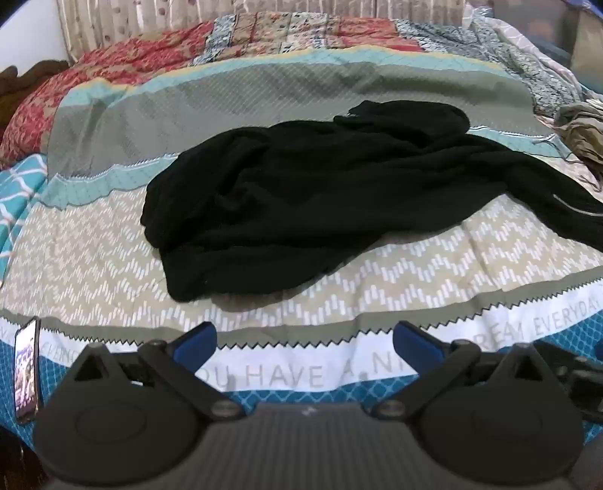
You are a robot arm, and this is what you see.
distance camera to the spot at 449,248 (cm) = 28.8
d(the spot at 449,248, the spot at 84,156) (cm) = 76.6
camera distance the spot at 148,55 minus the spot at 219,314 (cm) = 40.5
